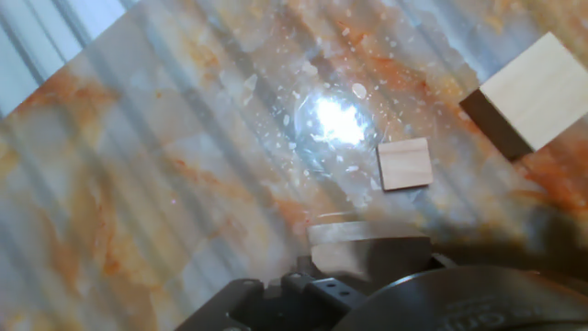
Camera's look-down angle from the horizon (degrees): 82
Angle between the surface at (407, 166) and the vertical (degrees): 87
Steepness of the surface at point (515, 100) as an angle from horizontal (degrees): 1
